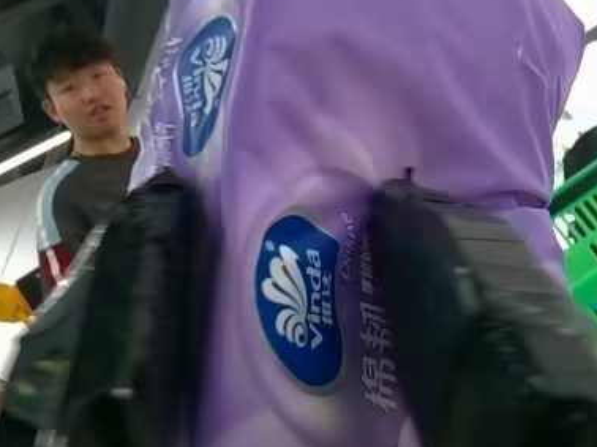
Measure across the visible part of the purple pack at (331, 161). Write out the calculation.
Actual size ≈ 8.0 cm
Edges: (142, 143), (552, 183)
Size in the image = sqrt((552 - 142)^2 + (183 - 143)^2) = 412 px
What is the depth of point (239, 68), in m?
0.096
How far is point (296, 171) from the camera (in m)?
0.092
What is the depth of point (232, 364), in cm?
8.3
